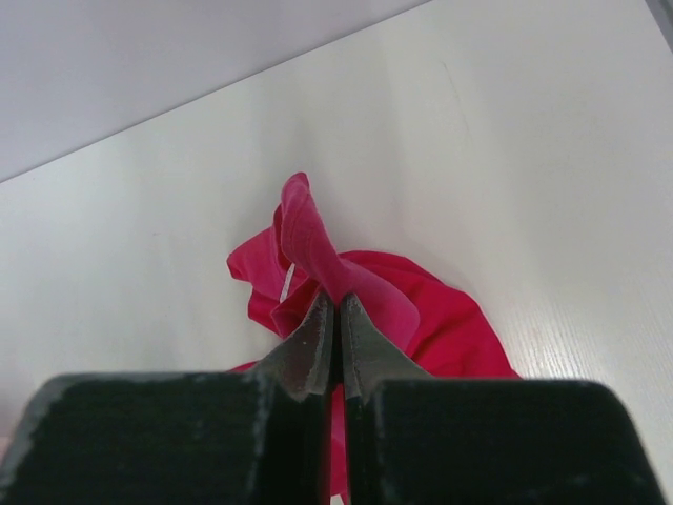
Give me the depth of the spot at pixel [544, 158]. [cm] 45.5 cm.
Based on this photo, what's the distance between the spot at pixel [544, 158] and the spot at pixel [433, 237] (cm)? 14.9 cm.
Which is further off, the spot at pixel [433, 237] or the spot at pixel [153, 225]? The spot at pixel [153, 225].
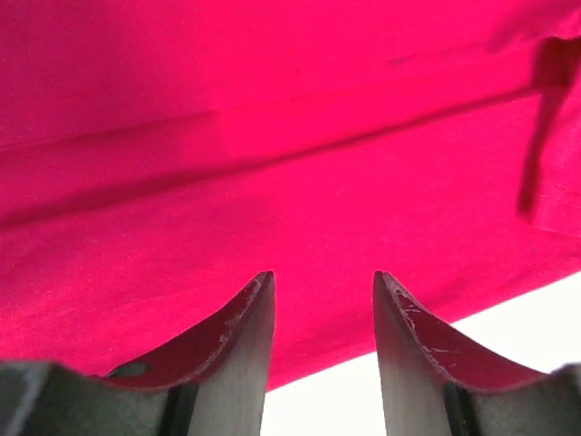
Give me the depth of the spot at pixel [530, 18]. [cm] 18.1 cm.
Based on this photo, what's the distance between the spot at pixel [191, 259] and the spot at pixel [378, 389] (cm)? 11.9 cm.
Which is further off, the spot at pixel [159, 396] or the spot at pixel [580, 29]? The spot at pixel [580, 29].
